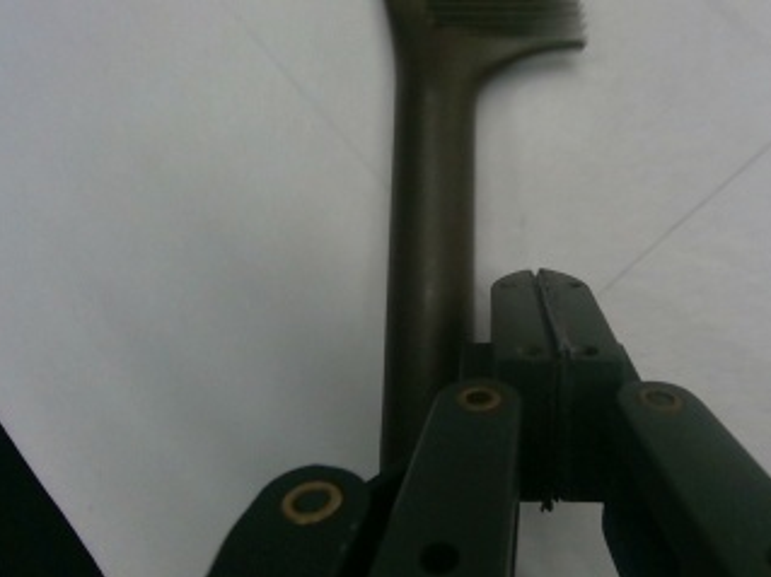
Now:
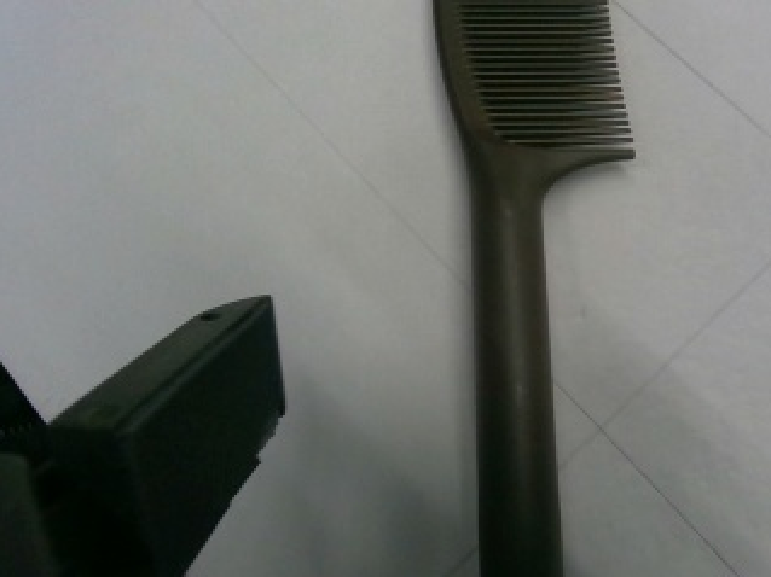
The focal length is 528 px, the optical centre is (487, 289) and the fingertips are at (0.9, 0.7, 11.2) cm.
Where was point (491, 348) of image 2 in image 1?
[404, 246]
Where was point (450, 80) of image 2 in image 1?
out of view
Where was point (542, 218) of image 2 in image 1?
[475, 113]
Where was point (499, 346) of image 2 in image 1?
[411, 242]
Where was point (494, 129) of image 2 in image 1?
[427, 16]
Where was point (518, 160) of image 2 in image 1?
[448, 44]
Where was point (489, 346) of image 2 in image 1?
[402, 245]
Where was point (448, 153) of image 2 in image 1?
[381, 45]
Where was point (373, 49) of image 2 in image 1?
out of view
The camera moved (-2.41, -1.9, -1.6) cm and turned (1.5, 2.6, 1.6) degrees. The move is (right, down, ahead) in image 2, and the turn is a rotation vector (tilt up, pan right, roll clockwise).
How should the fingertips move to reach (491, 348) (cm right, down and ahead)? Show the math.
Match in image 1: (404, 246)
Lens distortion: small
Without the rotation = (404, 246) rotated by (-1.5, -2.6, -1.6) degrees = (378, 262)
Shift in x = 378 - 491 = -113 px
Pixels from centre = 378 - 487 = -109 px
Depth = (focal length * move right - pixels from centre * move ahead) / shift = (528 * (-2.41) - (-109) * (-1.6)) / (-113) = (-1272.48 - 174.4) / (-113) = -1446.88 / (-113) = 12.8 cm
Right of the camera = (x - centre x) * depth / focal length = (491 - 487) * 12.8 / 528 = 0.1 cm
Down from the camera = (y - centre y) * depth / focal length = (348 - 289) * 12.8 / 528 = 1.4 cm
Offset = (right, down, depth) - fingertips = (0.1, 1.4, 12.8) - (0.9, 0.7, 11.2) = (-0.8, 0.7, 1.6) cm
Would closing now pinch that exact spot? maybe
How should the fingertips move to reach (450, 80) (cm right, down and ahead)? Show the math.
Match in image 1: out of view, so can't triangulate
Estimated depth ≈ 14.9 cm
Right of the camera = (x - centre x) * depth / focal length = (450 - 487) * 14.9 / 528 = -1.0 cm
Down from the camera = (y - centre y) * depth / focal length = (80 - 289) * 14.9 / 528 = -5.9 cm
Offset = (right, down, depth) - fingertips = (-1.0, -5.9, 14.9) - (0.9, 0.7, 11.2) = (-1.9, -6.6, 3.7) cm
Would closing now pinch that exact spot? no
